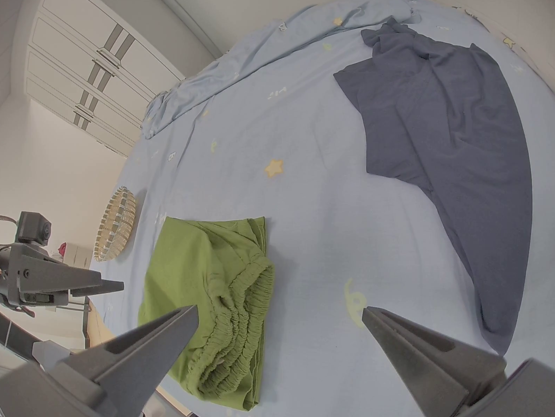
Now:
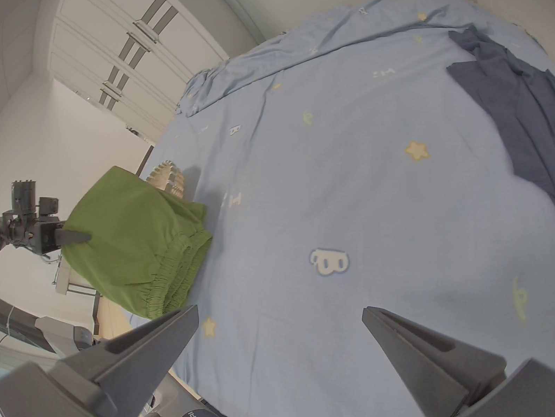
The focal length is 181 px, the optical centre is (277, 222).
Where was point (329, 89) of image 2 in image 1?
[235, 116]
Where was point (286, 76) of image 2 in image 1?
[214, 102]
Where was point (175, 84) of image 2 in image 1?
[140, 104]
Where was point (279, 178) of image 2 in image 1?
[187, 200]
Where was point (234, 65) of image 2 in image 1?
[181, 90]
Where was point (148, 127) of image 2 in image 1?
[120, 144]
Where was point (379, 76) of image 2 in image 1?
[273, 97]
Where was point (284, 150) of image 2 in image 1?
[194, 176]
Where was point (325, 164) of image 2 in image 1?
[213, 187]
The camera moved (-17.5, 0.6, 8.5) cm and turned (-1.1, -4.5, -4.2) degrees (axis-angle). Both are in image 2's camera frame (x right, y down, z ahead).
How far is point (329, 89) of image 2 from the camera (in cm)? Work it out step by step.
In image 1: (235, 116)
Lens distortion: too large to triangulate
Depth by eye ≈ 34.4 cm
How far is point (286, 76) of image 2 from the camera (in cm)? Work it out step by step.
In image 1: (214, 102)
Lens distortion: too large to triangulate
Depth by eye ≈ 46.7 cm
